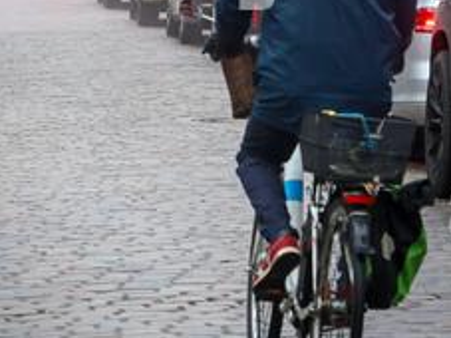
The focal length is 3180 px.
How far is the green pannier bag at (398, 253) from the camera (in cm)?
924.2
